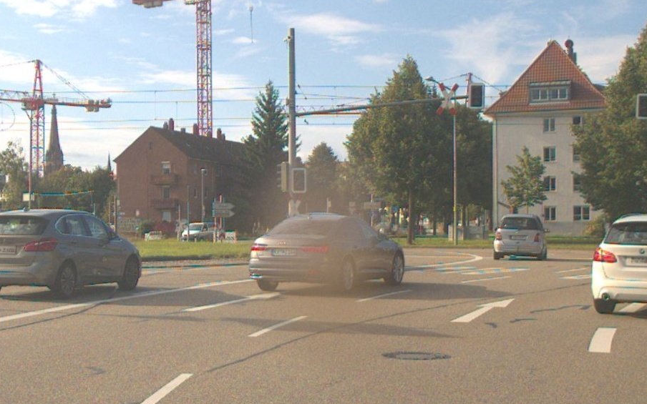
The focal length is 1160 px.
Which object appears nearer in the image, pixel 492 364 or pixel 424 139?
pixel 492 364

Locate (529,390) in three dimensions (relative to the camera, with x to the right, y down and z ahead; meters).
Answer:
(1.84, 1.62, 10.62)

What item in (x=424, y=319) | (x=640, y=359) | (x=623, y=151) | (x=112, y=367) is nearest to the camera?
(x=112, y=367)

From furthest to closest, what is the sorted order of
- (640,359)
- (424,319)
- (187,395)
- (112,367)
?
(424,319)
(640,359)
(112,367)
(187,395)

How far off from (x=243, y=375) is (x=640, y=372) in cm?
405

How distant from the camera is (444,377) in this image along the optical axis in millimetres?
11261

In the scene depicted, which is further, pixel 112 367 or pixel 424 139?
pixel 424 139

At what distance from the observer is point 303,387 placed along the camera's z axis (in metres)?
10.5

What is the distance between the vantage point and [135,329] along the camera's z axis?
15.4 m

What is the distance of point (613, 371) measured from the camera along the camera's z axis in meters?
12.1

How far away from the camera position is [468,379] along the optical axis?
439 inches

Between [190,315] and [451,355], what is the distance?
18.3 ft

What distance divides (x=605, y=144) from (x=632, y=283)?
162ft

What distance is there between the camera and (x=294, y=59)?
157ft

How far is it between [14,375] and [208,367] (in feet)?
6.59

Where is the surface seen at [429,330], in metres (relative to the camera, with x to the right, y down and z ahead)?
(1.40, 1.65, 15.71)

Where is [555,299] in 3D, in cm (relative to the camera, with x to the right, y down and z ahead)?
(407, 166, 2097)

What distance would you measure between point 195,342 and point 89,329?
205 cm

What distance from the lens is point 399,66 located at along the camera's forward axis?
7993cm

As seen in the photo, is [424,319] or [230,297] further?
[230,297]

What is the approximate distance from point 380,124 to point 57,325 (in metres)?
63.1

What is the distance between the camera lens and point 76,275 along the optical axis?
20.8 metres

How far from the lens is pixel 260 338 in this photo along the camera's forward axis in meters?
14.4
